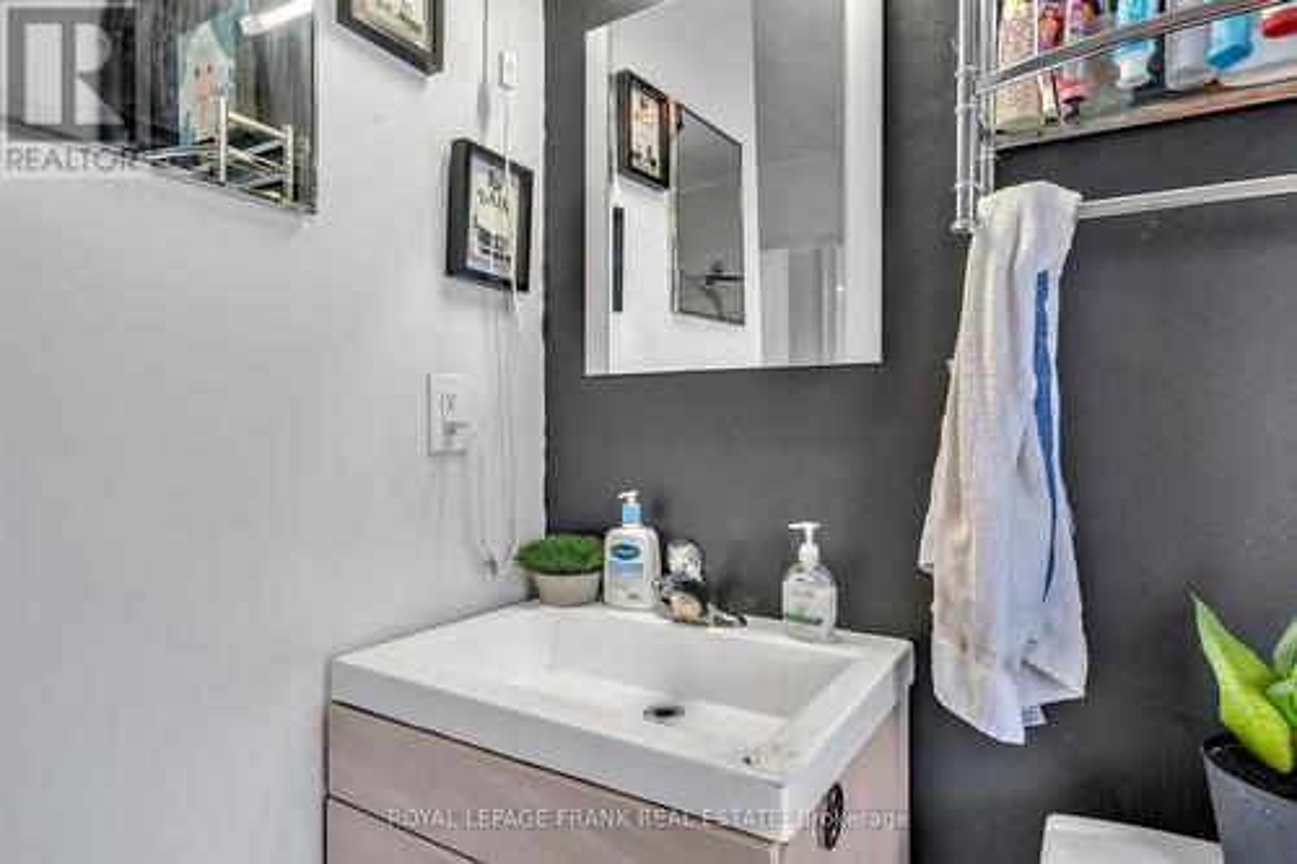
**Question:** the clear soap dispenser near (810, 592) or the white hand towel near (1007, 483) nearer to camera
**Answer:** Going with the white hand towel.

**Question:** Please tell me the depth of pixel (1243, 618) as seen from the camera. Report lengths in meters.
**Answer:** I'd say 0.94 meters.

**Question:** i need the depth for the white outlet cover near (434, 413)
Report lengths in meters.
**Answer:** About 1.20 meters from the camera.

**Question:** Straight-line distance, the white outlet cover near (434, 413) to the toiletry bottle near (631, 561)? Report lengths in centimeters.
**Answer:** About 36 centimeters apart.

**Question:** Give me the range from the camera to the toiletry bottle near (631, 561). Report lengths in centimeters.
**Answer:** That's 126 centimeters.

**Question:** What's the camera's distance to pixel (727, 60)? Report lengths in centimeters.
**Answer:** Maybe 125 centimeters.

